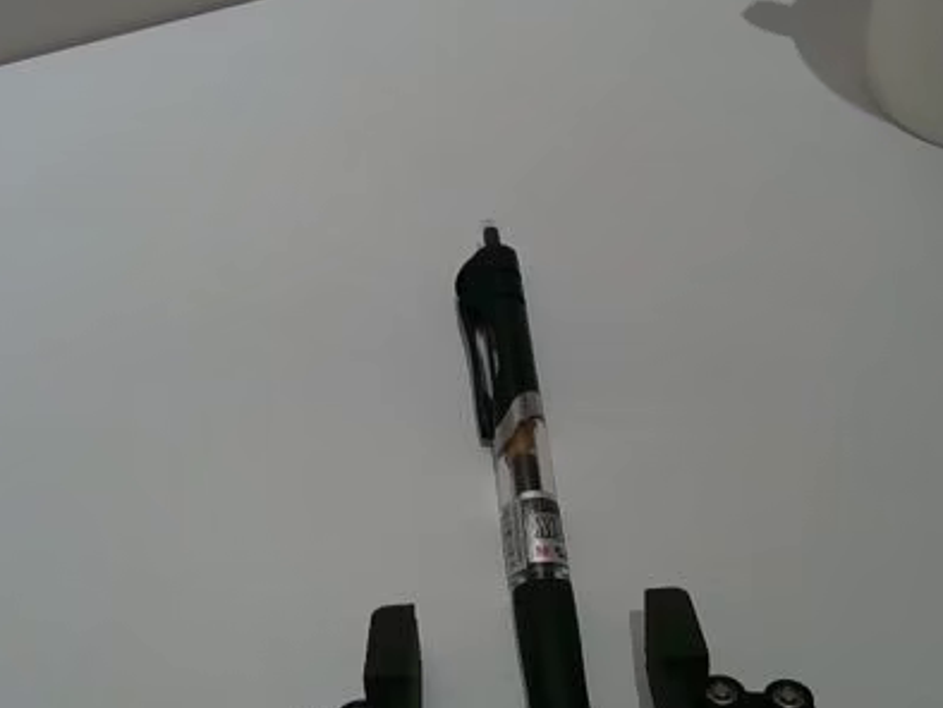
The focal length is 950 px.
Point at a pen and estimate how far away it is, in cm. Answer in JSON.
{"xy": [491, 307], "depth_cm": 21.4}
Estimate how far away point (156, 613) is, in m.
0.187
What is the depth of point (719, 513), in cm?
20.0
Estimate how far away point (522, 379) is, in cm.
20.4
